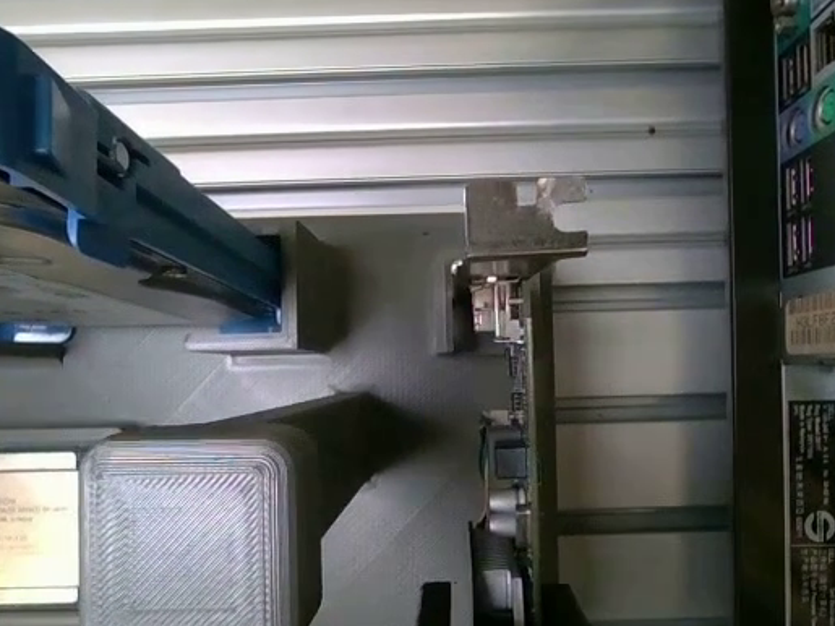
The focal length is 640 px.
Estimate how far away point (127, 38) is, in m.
0.231
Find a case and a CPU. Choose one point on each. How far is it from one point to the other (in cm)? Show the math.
Case: pixel (751, 448), depth ~ 20.6 cm
CPU: pixel (21, 524), depth ~ 20.4 cm
Difference in the image plane ~ 23.8 cm
Depth difference = 20.6 - 20.4 = 0.2 cm
Total distance = sqrt(difference in the image plane**2 + depth difference**2) = sqrt(23.8**2 + 0.2**2) = 23.8 cm
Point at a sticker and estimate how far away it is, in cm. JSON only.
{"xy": [821, 321], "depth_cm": 18.3}
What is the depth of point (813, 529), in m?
0.204
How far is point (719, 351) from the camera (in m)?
0.226
